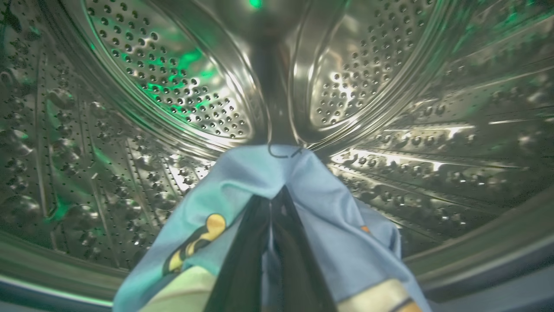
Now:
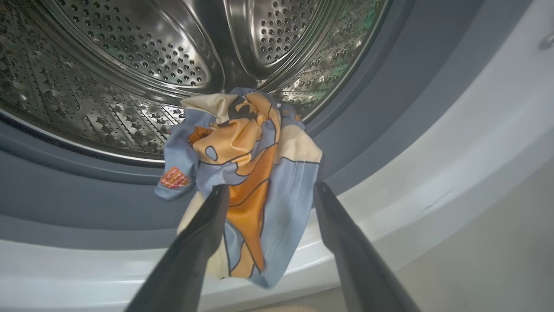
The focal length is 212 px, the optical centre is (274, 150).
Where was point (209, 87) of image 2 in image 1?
[250, 142]
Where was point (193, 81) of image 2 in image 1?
[233, 134]
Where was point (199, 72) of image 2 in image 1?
[242, 125]
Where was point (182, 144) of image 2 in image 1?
moved
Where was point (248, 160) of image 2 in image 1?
out of view
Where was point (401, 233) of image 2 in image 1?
out of view
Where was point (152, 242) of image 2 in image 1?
out of view
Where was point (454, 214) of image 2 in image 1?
out of view
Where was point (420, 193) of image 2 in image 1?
out of view
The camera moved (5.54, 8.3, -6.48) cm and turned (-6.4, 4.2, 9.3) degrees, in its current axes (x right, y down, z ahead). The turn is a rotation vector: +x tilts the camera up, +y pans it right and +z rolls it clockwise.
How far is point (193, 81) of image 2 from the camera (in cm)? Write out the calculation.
Same point in image 1: (233, 134)
Lens distortion: small
Corrected for the turn = (233, 134) rotated by (6.4, -4.2, -9.3) degrees = (212, 118)
Disparity in y = 118 - 81 = 37 px
Pixels from centre = 118 - 150 = -32 px
Depth = (focal length × move down - pixels from centre × move ahead) / disparity = (212 × 8.3 - (-32) × (-6.48)) / 37 = (1759.6 - 207.36) / 37 = 1552.24 / 37 = 42.0 cm
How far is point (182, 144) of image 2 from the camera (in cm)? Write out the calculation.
Same point in image 1: it moved, so can't triangulate
Depth ≈ 15.3 cm
